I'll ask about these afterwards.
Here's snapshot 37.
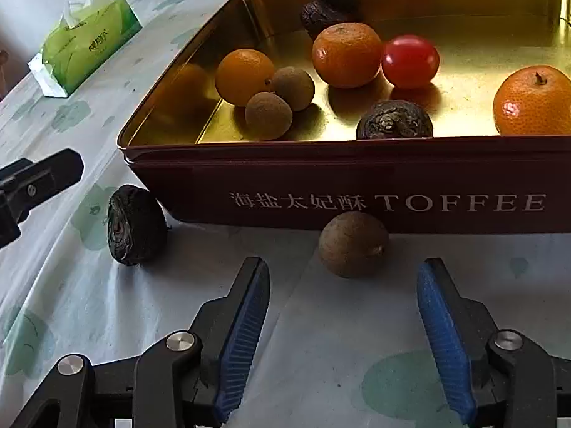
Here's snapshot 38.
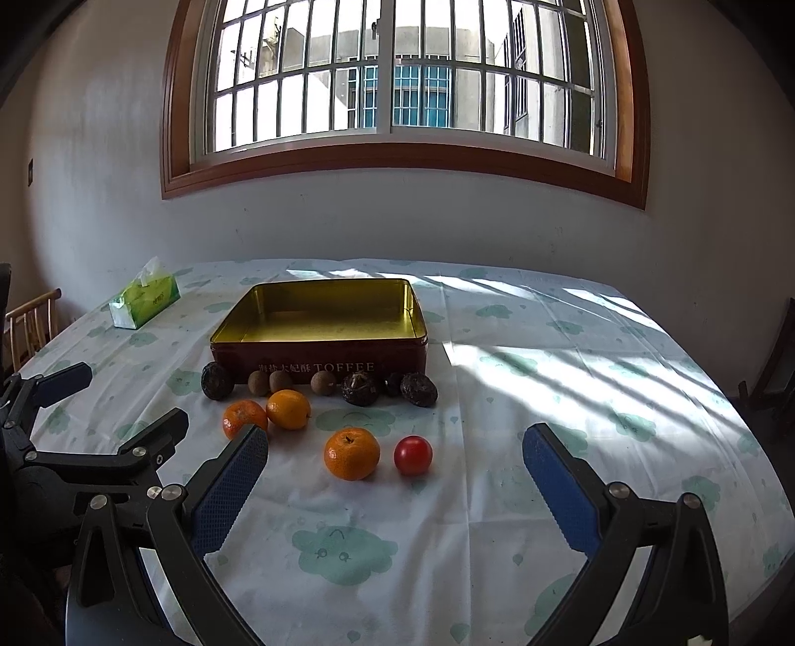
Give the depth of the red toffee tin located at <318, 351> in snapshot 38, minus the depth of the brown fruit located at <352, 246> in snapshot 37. 6.4 inches.
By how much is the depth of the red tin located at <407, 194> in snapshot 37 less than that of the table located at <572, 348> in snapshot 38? 9.7 inches.
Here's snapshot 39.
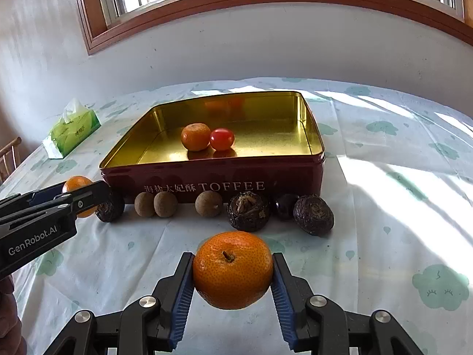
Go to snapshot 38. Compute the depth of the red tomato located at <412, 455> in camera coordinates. 8.2 inches.
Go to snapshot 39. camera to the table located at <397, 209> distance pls 7.0 inches.
